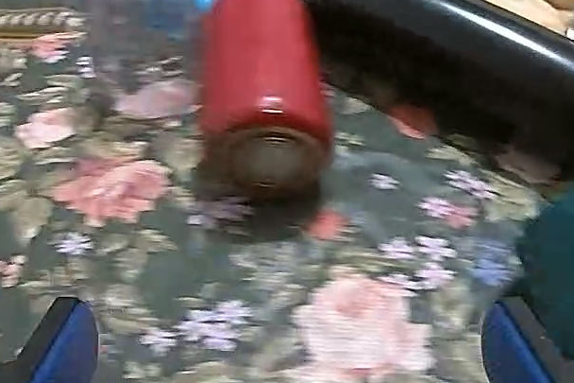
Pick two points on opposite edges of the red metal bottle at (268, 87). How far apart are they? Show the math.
Actual size: about 5.7 cm
Edge pixels: (201, 101), (320, 77)
Size in the image = sqrt((320 - 201)^2 + (101 - 77)^2) = 121 px
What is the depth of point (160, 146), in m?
0.31
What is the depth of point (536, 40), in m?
0.28
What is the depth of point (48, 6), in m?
0.54
